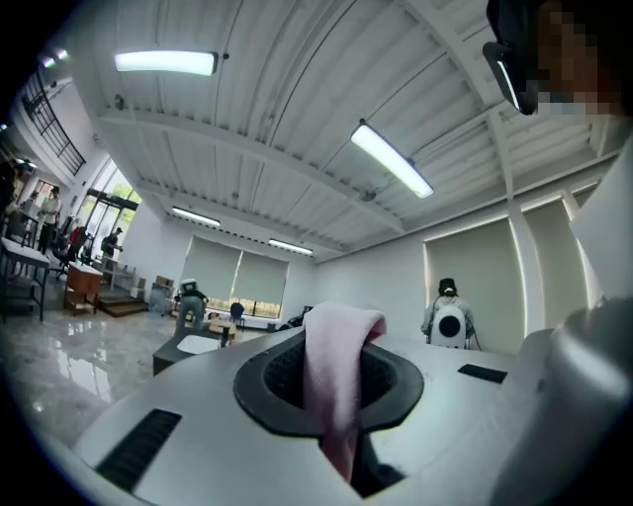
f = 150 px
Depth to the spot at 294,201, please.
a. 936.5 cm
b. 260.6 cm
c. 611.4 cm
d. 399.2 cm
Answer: b. 260.6 cm
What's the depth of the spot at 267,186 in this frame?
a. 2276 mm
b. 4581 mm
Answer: a. 2276 mm
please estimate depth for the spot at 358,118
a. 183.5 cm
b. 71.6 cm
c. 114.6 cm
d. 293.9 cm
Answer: c. 114.6 cm
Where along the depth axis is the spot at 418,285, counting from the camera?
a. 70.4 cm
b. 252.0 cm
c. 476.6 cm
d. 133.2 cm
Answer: b. 252.0 cm
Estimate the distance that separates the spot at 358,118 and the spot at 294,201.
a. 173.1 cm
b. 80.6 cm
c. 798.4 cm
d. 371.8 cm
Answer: a. 173.1 cm
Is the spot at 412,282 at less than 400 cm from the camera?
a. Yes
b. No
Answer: a. Yes
